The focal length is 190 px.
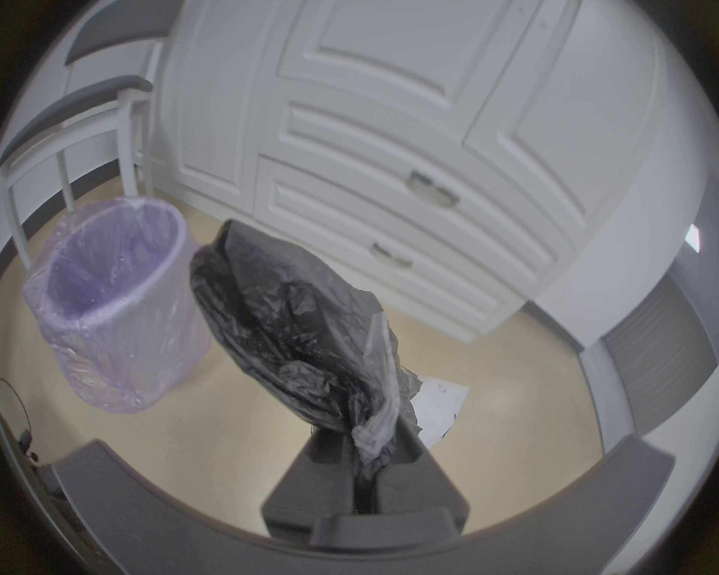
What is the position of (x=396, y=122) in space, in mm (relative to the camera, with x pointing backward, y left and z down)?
(-283, -66, -300)

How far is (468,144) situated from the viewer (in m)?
0.277

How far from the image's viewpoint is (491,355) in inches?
25.44

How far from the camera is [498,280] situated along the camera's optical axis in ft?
1.411

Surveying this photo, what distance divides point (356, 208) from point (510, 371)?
0.837 metres

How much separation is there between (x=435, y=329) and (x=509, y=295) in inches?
9.87

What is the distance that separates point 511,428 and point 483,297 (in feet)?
1.522

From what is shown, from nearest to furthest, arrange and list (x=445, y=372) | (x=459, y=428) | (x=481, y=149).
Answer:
(x=481, y=149) < (x=459, y=428) < (x=445, y=372)

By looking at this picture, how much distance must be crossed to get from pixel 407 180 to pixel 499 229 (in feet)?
0.728

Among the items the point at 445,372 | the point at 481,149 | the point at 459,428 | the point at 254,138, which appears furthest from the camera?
the point at 445,372

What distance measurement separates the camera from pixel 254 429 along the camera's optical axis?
264 mm

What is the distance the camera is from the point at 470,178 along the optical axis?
0.311 meters

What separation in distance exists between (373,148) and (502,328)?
95.3 centimetres

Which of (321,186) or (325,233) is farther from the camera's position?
(325,233)

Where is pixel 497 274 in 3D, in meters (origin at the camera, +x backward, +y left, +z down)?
(-0.418, -0.340, -0.033)

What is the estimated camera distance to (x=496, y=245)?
376mm

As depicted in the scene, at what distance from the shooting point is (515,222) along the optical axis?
332 millimetres

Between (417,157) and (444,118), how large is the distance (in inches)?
3.51

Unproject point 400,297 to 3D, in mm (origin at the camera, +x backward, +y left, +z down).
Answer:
(-556, -119, 29)

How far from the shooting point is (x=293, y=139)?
0.342 m

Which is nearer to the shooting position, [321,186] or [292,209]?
[321,186]

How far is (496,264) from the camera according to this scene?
40.4 cm

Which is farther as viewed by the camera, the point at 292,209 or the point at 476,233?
the point at 292,209
